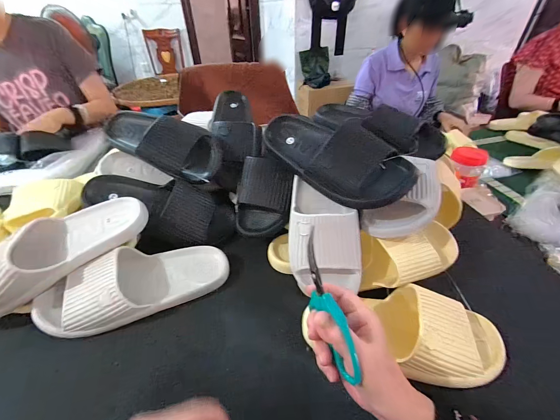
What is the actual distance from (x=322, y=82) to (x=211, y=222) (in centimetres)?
260.4

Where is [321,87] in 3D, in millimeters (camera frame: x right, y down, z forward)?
(433, -1272, 2672)

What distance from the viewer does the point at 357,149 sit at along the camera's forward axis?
0.374 meters

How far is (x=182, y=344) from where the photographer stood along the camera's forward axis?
360 mm

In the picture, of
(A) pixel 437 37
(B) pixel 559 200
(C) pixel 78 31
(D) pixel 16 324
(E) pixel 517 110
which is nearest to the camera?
(D) pixel 16 324

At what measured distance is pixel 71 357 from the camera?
0.364m

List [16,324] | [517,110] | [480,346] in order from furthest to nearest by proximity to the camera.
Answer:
[517,110] → [16,324] → [480,346]

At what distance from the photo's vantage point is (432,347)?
11.93 inches

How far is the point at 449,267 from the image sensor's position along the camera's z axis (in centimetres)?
38.3

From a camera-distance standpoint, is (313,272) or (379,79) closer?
(313,272)

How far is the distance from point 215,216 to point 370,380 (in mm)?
366

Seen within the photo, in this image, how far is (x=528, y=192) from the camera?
0.841 m

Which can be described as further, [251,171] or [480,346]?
[251,171]

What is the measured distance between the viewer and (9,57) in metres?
0.892

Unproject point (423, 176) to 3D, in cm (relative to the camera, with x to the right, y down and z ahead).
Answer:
(20.8, -4.9, 37.1)

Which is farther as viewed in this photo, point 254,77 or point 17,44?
point 254,77

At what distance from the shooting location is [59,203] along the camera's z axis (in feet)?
1.556

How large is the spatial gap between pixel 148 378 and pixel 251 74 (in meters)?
1.354

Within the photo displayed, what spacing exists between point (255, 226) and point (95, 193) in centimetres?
29.7

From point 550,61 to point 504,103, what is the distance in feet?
0.976

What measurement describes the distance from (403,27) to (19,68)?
147.9 centimetres

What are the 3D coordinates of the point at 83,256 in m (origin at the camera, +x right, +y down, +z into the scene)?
(-0.294, 0.070, 0.383)

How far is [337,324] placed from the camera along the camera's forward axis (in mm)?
242
